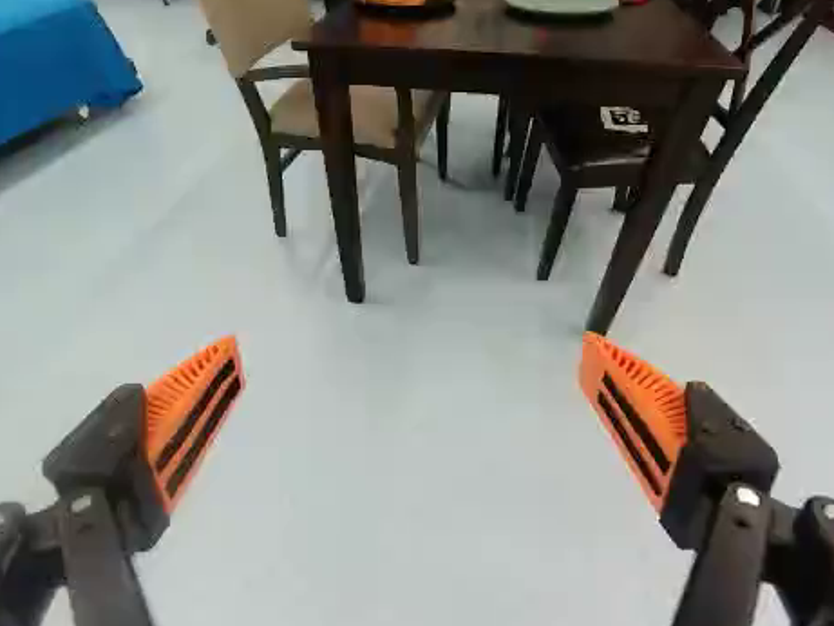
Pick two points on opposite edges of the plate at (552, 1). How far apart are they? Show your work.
True size ≈ 25.3 cm
Endpoints: (505, 1), (617, 1)
Size in the image = 617 - 505 = 112 px
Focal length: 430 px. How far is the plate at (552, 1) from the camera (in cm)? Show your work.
Depth = focal length × true size / size in the image = 430 × 25.3 / 112 = 97.1 cm
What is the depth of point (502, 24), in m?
0.875
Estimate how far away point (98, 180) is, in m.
1.757
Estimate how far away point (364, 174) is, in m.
1.735
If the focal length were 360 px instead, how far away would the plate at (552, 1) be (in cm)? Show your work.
Depth = focal length × true size / size in the image = 360 × 25.3 / 112 = 81.3 cm
